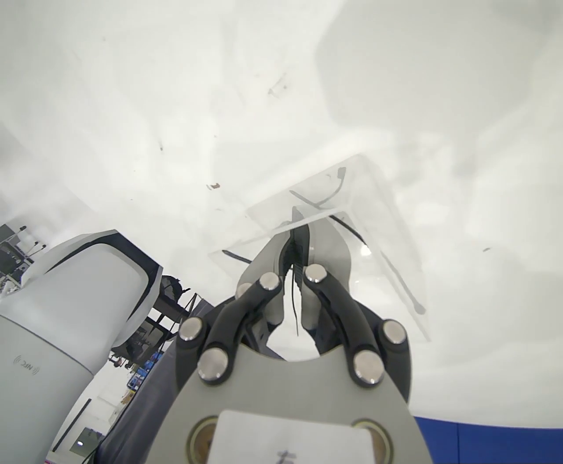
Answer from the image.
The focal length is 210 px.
In terms of depth, which comes first from the camera: the spot at pixel column 379, row 431 or the spot at pixel column 315, row 73?
spot at pixel column 379, row 431

In terms of depth, which comes first from the camera: the spot at pixel column 463, row 440 or the spot at pixel column 106, row 245?
spot at pixel column 463, row 440

In terms of depth, which comes first from the camera: the spot at pixel column 72, row 114 or the spot at pixel column 382, row 184?
spot at pixel column 382, row 184

Estimate depth: the spot at pixel column 339, row 328. I need it in cm. Just the number.
6.9

